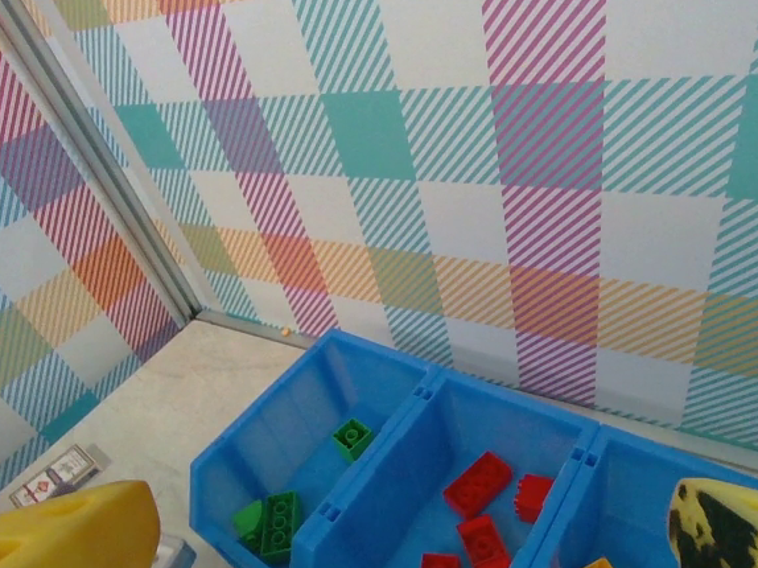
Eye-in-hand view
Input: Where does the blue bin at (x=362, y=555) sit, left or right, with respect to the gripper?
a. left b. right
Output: a. left
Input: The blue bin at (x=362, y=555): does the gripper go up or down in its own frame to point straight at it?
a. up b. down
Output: b. down
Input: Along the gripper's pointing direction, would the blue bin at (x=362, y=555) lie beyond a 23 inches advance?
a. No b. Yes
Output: a. No
